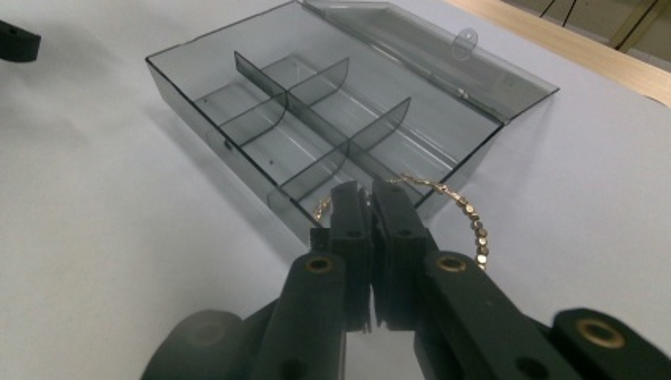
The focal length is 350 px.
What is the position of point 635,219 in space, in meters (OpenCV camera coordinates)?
(0.186, 0.018, 0.211)

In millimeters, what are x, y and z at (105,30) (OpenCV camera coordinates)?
(-202, -139, 299)

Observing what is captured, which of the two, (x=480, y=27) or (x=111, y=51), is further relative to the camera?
(x=480, y=27)

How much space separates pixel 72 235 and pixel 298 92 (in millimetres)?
157

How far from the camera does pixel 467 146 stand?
23.7 cm

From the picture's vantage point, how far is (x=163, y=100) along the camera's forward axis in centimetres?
23.0

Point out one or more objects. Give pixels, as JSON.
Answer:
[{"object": "gold bead chain", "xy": [473, 227]}, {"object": "open clear divided box", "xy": [238, 119]}]

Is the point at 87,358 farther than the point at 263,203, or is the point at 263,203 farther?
the point at 263,203

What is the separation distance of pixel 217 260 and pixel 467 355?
154 mm

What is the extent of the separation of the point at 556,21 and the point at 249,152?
1395 mm

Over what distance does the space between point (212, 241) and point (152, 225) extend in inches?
1.43

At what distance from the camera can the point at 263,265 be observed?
0.595 ft

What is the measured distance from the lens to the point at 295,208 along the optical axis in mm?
153

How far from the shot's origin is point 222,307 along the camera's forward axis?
0.167 m

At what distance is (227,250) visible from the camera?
7.27 inches

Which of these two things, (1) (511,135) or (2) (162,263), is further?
(1) (511,135)

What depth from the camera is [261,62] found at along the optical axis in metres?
0.277

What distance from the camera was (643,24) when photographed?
107.0 cm
